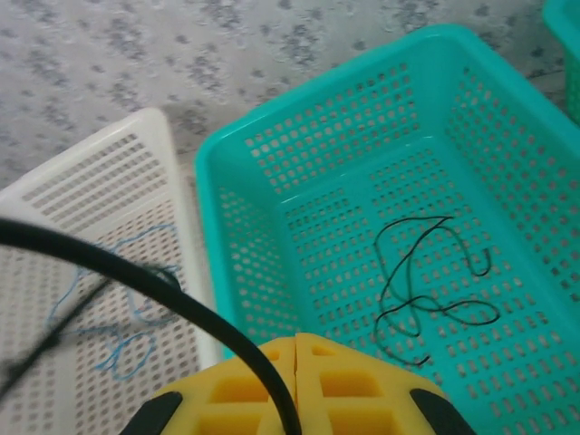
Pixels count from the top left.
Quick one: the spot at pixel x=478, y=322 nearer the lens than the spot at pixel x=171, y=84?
yes
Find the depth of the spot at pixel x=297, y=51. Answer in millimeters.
about 374 mm
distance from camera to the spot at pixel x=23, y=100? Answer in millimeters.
about 451 mm
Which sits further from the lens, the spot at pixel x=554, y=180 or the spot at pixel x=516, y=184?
the spot at pixel x=516, y=184
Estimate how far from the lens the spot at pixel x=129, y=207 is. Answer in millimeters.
about 468 mm
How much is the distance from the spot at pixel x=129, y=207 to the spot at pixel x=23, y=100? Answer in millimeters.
about 190 mm
